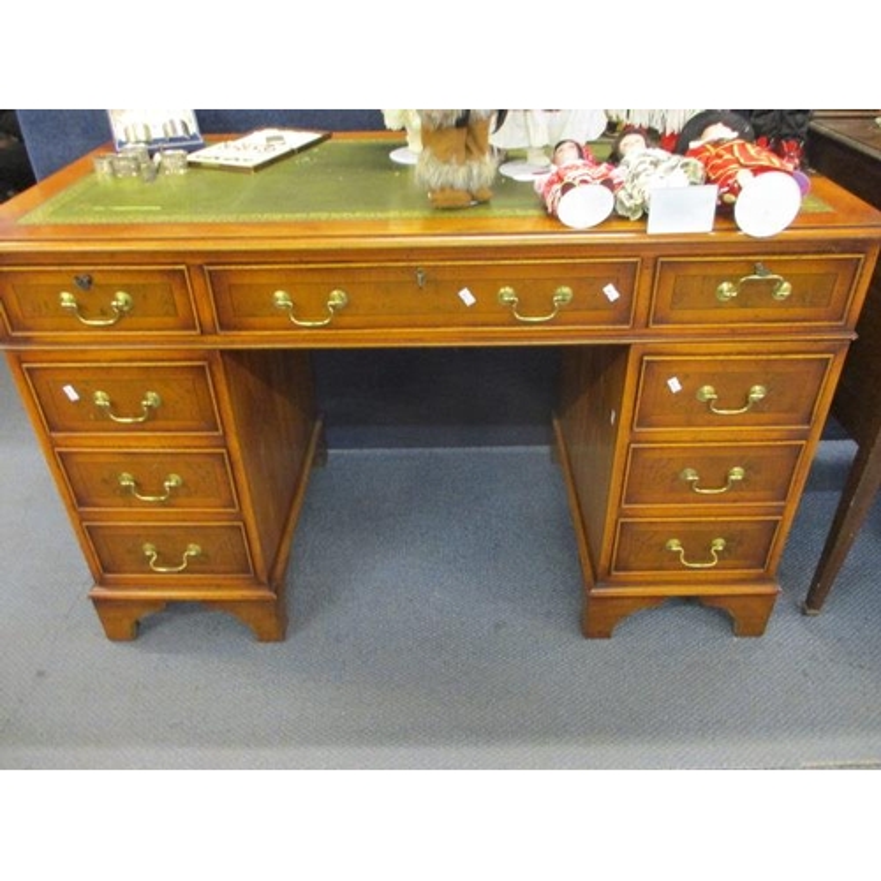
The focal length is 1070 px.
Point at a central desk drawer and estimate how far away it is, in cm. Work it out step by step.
Position in the image: (423, 296)
Opposite edges: (215, 300), (631, 293)
Size in pixels = √((631 − 215)² + (300 − 293)²) = 416 px
Actual size ≈ 57.5 cm
Distance = focal length × actual size ÷ size in pixels = 1070 × 57.5 ÷ 416 = 147.9 cm
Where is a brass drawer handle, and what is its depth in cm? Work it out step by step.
Position in the image: (755, 277)
Opposite edges: (716, 289), (790, 282)
Size in pixels = √((790 − 716)² + (289 − 282)²) = 74 px
Actual size ≈ 10.2 cm
Distance = focal length × actual size ÷ size in pixels = 1070 × 10.2 ÷ 74 = 147.5 cm
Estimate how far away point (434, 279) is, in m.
1.465
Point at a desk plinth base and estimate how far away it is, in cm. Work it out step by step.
Position in the image: (244, 610)
Opposite edges: (97, 614), (286, 615)
Size in pixels = √((286 − 97)² + (615 − 614)²) = 189 px
Actual size ≈ 32.2 cm
Distance = focal length × actual size ÷ size in pixels = 1070 × 32.2 ÷ 189 = 182.3 cm
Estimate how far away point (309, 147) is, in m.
1.798
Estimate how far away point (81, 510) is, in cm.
169.0
